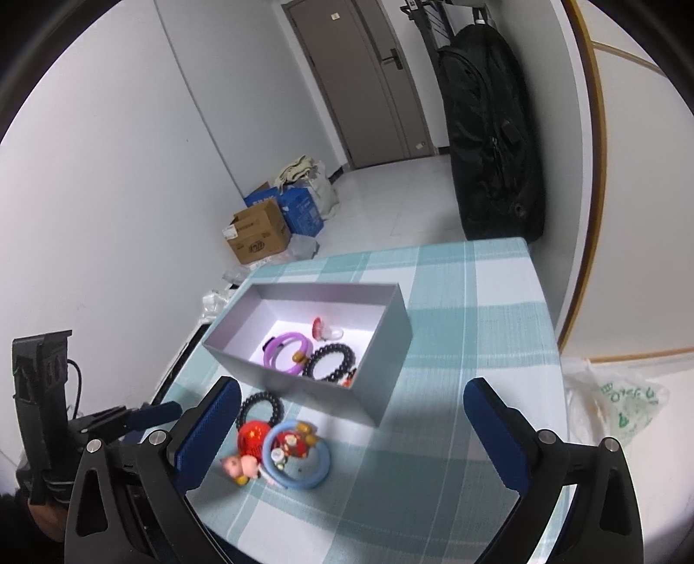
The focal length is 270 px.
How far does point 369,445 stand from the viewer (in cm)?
17.8

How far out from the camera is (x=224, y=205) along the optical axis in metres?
1.21

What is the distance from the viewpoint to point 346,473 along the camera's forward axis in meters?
0.17

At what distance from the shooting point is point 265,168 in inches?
58.23

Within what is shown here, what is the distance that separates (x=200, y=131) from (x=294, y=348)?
1.36 m

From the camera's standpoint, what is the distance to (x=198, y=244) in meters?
1.08

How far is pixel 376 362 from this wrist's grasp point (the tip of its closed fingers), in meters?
0.05

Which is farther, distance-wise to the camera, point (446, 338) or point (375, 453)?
point (446, 338)

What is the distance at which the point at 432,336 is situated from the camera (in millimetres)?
235

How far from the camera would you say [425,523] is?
121mm

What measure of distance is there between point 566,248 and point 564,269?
3.3 centimetres

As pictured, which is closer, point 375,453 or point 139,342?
point 375,453

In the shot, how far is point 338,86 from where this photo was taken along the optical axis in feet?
6.04

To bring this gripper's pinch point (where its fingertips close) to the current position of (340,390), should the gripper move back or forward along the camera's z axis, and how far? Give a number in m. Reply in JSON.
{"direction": "forward", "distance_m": 0.027}

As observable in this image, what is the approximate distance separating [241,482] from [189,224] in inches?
46.97

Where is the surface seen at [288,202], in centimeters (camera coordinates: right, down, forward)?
(-33.9, -51.4, 130.7)

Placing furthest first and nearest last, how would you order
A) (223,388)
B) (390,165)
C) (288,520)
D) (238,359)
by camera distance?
(390,165)
(238,359)
(288,520)
(223,388)

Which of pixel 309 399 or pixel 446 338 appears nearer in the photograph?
pixel 309 399

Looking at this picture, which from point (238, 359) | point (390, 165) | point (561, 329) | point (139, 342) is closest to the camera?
point (238, 359)

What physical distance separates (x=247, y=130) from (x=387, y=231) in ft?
3.50

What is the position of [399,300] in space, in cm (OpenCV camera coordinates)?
(3.6, 0.0, 20.9)

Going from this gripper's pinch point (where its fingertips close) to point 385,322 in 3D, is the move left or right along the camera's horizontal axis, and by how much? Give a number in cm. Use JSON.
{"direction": "right", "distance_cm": 2.1}

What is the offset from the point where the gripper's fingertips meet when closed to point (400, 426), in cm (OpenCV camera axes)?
(3.4, 5.7, 5.3)

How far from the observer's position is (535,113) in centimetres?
27.5

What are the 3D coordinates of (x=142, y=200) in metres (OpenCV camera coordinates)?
(-0.870, -0.415, 0.792)

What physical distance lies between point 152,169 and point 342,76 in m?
1.88

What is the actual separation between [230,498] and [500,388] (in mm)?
241
